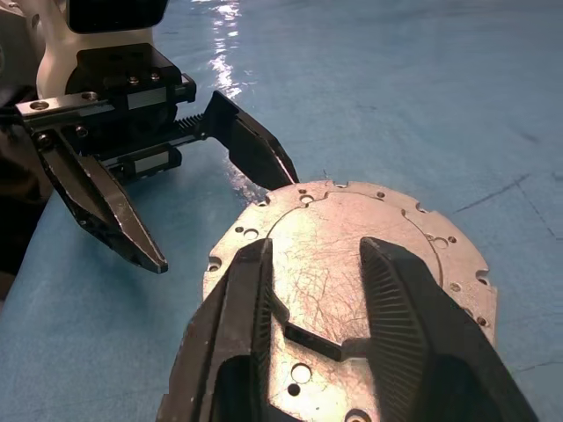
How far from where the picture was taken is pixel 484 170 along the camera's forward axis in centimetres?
20.8

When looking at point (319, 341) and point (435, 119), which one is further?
point (435, 119)

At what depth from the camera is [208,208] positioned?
18.9cm

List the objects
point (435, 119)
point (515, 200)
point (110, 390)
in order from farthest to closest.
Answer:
1. point (435, 119)
2. point (515, 200)
3. point (110, 390)

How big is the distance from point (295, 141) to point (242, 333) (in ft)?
0.598

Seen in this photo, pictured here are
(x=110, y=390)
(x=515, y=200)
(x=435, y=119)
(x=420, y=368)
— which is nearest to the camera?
(x=420, y=368)

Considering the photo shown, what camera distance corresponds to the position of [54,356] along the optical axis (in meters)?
0.134

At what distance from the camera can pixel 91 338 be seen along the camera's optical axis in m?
0.139

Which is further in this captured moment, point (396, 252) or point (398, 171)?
point (398, 171)

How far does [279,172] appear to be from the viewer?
163mm

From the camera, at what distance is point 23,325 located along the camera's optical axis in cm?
14.4

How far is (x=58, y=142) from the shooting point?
0.131 metres

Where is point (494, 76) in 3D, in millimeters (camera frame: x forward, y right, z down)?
(292, 185, -115)

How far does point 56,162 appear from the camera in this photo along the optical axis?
12.8 cm

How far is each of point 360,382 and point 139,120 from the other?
136mm

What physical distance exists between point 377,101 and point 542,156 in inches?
4.52

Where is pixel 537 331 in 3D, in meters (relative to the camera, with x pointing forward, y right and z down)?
(0.138, 0.105, 0.049)

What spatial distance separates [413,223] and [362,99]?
17.8 centimetres

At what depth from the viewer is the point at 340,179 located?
0.204m

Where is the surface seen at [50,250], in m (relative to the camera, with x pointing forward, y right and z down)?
(0.172, -0.114, 0.020)

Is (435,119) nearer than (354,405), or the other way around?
(354,405)

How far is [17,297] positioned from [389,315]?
0.162 metres

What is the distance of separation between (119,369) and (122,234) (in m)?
0.055
